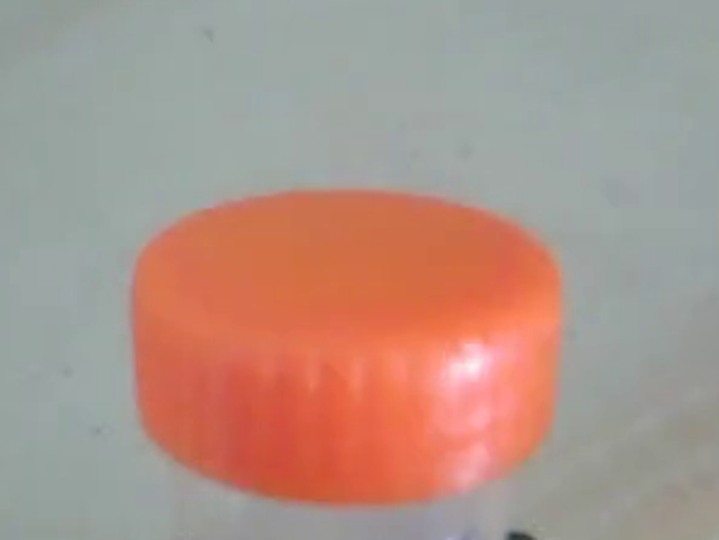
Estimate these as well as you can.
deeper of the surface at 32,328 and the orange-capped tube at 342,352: the surface at 32,328
